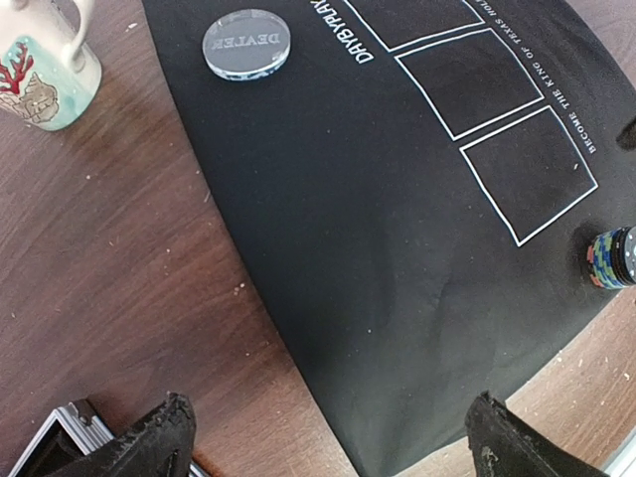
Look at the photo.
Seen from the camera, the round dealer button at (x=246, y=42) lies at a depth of 19.0 centimetres.
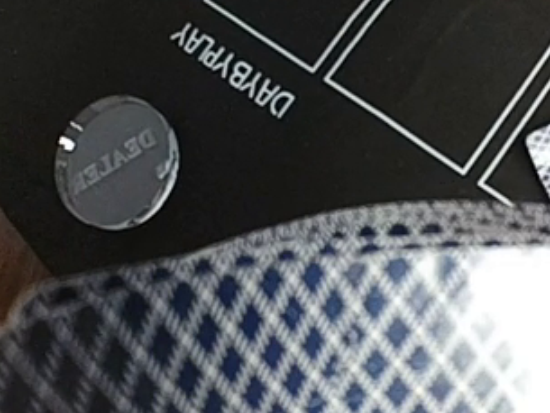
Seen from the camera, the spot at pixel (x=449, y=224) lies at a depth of 6.1 centimetres.
